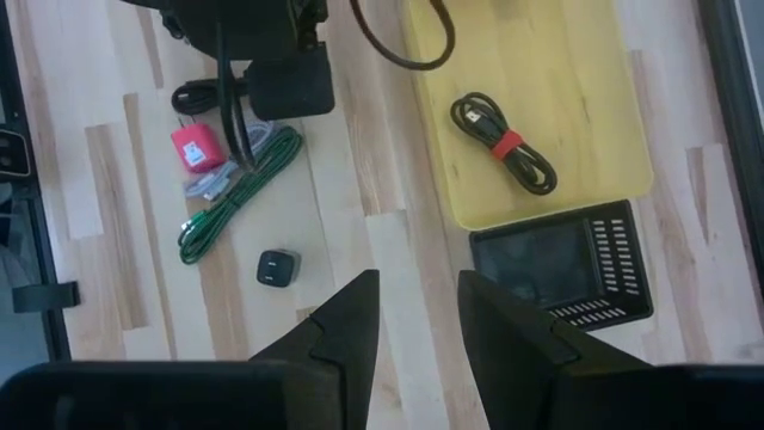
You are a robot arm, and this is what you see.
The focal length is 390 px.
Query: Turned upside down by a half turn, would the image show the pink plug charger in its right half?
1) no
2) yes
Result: 2
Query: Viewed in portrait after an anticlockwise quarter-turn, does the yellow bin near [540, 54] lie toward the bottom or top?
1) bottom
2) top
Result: 2
